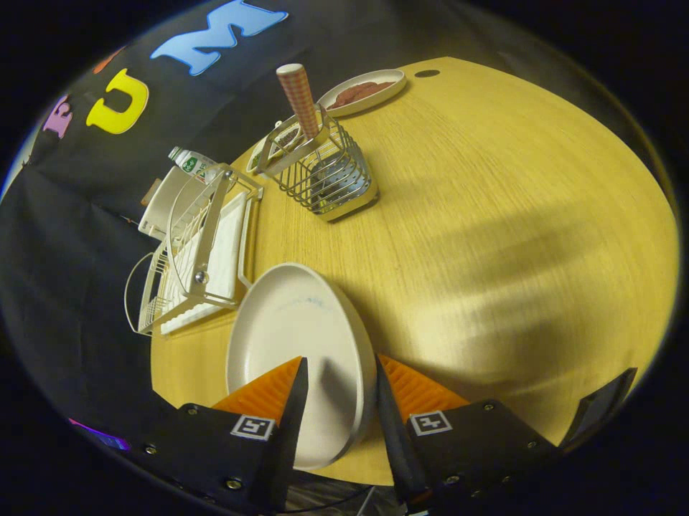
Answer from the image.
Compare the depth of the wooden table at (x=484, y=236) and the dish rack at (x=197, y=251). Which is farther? The dish rack is further away.
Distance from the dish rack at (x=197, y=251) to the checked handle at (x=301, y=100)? Estimated: 21.6 cm.
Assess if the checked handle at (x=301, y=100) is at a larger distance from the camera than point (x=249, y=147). No.
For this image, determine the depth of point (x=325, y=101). Approximately 40.6 cm.
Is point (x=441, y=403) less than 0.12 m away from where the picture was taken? Yes.
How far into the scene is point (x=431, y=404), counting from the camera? Close to 7.8 cm.
